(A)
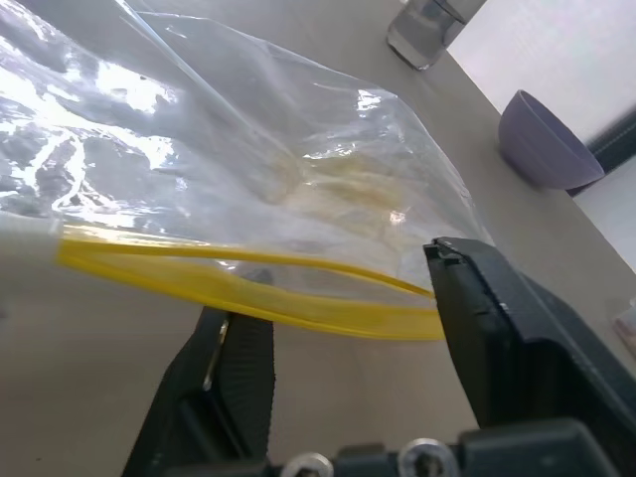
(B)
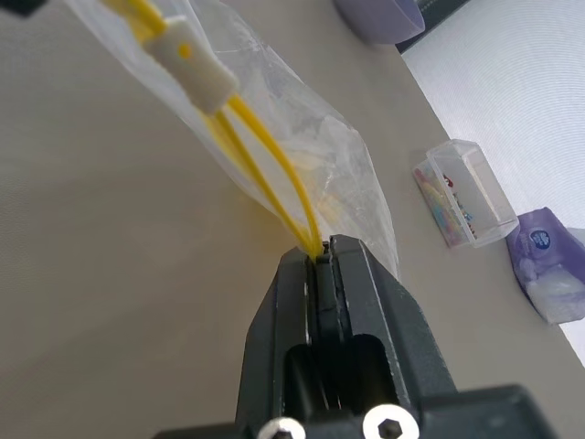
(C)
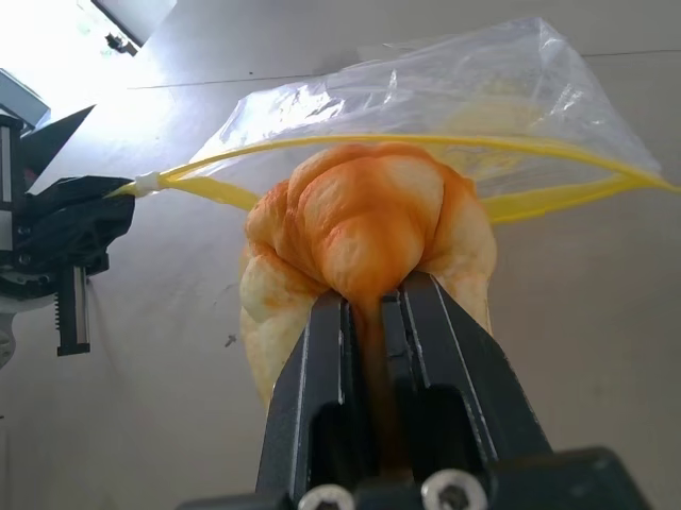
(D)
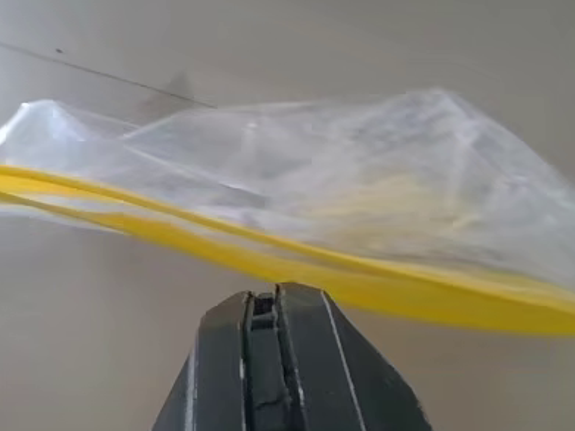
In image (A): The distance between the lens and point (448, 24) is 43 cm.
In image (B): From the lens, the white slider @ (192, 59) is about 5 cm away.
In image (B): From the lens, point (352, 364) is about 6 cm away.
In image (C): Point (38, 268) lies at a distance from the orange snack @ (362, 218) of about 19 cm.
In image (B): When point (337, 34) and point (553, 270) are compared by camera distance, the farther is point (553, 270).
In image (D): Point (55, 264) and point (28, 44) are 20 cm apart.
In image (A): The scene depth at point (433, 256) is 9 cm.
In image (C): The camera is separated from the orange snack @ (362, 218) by 9 cm.
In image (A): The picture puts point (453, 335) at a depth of 8 cm.
